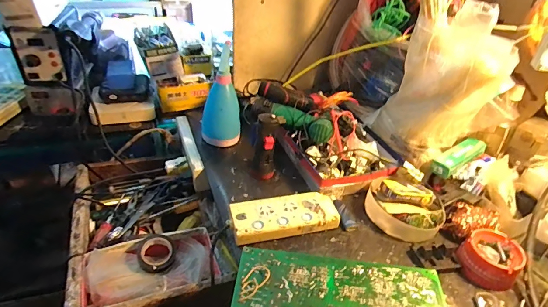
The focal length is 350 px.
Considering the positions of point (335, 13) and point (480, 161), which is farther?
point (335, 13)

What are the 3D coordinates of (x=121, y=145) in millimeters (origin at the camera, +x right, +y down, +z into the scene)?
(-344, -17, 793)

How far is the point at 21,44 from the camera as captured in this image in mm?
723

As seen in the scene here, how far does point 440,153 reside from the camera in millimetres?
662

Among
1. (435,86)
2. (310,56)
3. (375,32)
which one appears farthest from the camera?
(310,56)

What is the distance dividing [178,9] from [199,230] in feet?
7.792

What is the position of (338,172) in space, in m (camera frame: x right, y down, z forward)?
(0.127, 0.038, 0.681)

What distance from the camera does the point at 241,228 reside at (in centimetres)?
53.6

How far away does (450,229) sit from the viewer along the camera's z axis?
600 millimetres

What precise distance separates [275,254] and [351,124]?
33.9cm

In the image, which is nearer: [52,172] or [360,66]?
[360,66]

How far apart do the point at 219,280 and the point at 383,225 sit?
29.1 centimetres

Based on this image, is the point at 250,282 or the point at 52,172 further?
the point at 52,172

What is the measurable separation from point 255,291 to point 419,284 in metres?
0.224

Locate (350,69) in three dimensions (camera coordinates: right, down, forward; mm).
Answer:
(192, -210, 873)

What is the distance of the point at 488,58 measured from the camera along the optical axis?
542mm

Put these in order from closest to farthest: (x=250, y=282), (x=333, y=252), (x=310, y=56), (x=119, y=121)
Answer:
(x=250, y=282) → (x=333, y=252) → (x=119, y=121) → (x=310, y=56)

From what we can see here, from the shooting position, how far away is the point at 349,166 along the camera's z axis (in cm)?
68.2

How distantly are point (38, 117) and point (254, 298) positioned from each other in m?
0.686

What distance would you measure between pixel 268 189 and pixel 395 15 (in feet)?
1.479

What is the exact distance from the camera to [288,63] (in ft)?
2.884

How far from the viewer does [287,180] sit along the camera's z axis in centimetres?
69.0

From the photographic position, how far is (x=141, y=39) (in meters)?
0.833
